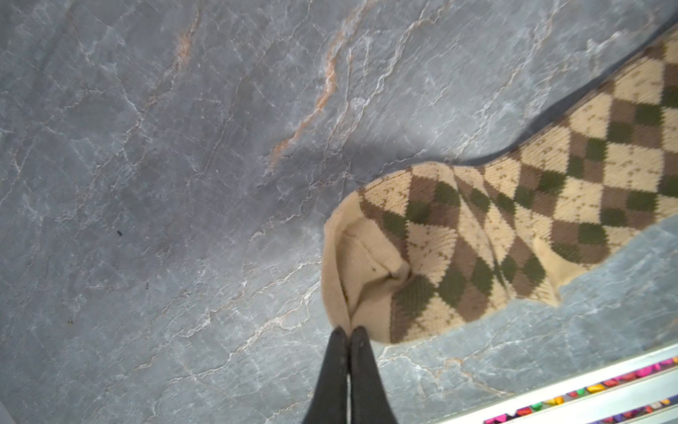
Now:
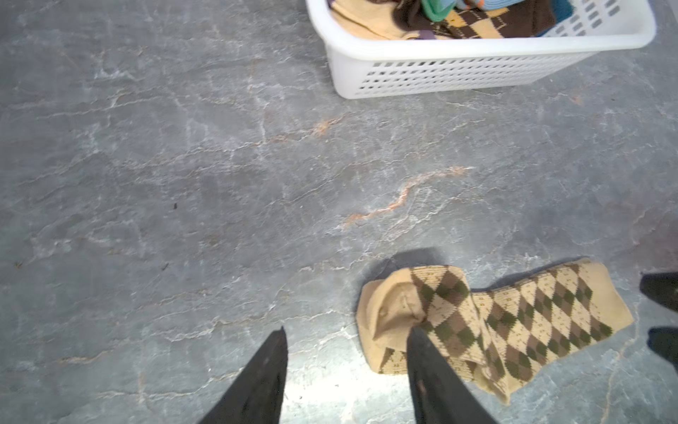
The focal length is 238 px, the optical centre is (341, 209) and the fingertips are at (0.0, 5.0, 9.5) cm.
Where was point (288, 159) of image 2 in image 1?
[174, 121]
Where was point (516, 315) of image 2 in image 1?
[564, 170]
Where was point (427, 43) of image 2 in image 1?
out of view
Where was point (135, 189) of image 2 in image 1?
[86, 234]
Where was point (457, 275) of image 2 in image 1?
[430, 176]
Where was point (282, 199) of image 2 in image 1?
[194, 173]
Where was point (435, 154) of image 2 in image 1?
out of view
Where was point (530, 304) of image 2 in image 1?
[596, 138]
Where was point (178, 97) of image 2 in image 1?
[48, 124]
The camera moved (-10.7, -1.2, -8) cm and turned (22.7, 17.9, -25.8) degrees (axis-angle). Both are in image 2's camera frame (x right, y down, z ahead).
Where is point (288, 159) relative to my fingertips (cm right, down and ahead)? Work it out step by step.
Match in image 1: (174, 121)
Lens distortion: small
Corrected for the turn = (174, 121) rotated by (-22.7, -17.9, 25.8) degrees = (117, 118)
Shift in x = 117 - 288 = -171 px
Pixels from centre = 117 - 341 = -224 px
Depth = (focal length * move right - pixels from centre * move ahead) / shift = (238 * (-10.7) - (-224) * (-8)) / (-171) = (-2546.6 - 1792) / (-171) = -4338.6 / (-171) = 25.4 cm
Right of the camera ~ -5.6 cm
Down from the camera ~ -5.0 cm
From the fingertips = (right, down, depth) - fingertips = (-5.6, -5.0, 25.4) - (0.0, 5.0, 9.5) = (-5.6, -10.0, 15.9) cm
Between the fingers? no
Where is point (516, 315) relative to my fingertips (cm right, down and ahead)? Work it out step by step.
Match in image 1: (564, 170)
Lens distortion: small
Corrected for the turn = (564, 170) rotated by (-22.7, -17.9, 25.8) degrees = (442, 336)
Shift in x = 442 - 516 = -74 px
Pixels from centre = 442 - 341 = 101 px
Depth = (focal length * move right - pixels from centre * move ahead) / shift = (238 * (-10.7) - 101 * (-8)) / (-74) = (-2546.6 - (-808)) / (-74) = -1738.6 / (-74) = 23.5 cm
Right of the camera ~ 17.2 cm
Down from the camera ~ 9.8 cm
From the fingertips = (right, down, depth) - fingertips = (17.2, 9.8, 23.5) - (0.0, 5.0, 9.5) = (17.2, 4.8, 14.0) cm
Between the fingers? no
